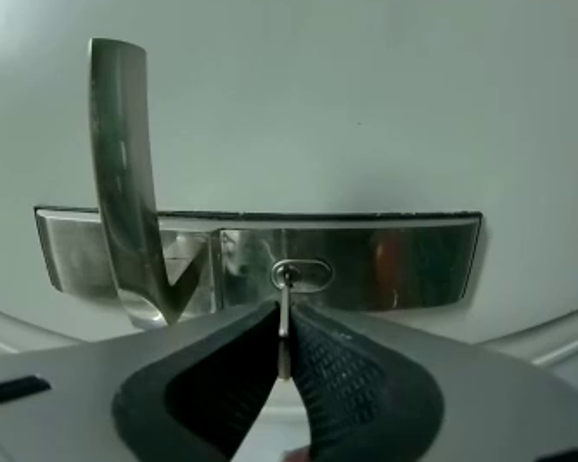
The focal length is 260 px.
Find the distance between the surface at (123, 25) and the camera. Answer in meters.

Around 0.115 m.

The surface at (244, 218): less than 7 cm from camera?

No.

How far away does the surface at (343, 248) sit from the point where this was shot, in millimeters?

Somewhere near 161 mm.

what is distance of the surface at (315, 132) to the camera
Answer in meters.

I'd say 0.144 m.

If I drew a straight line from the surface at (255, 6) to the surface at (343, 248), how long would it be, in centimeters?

The distance is about 15.5 cm.

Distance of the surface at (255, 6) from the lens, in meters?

I'd estimate 0.115 m.

